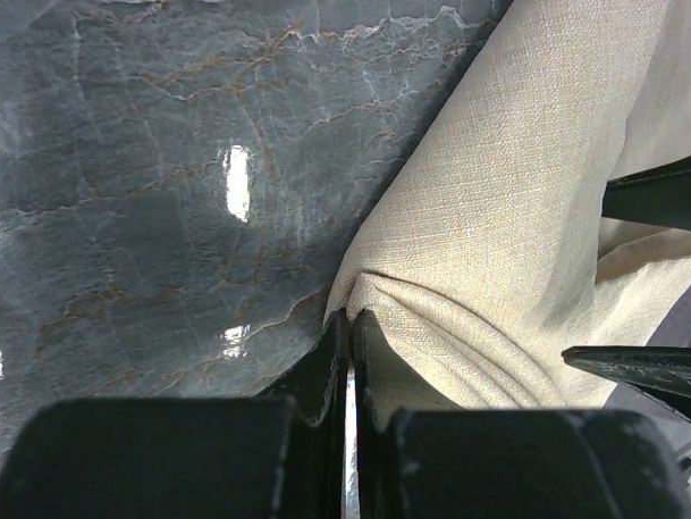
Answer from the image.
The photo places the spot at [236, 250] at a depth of 0.13 m.
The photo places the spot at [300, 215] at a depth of 0.14 m.
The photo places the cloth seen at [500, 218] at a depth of 0.15 m.
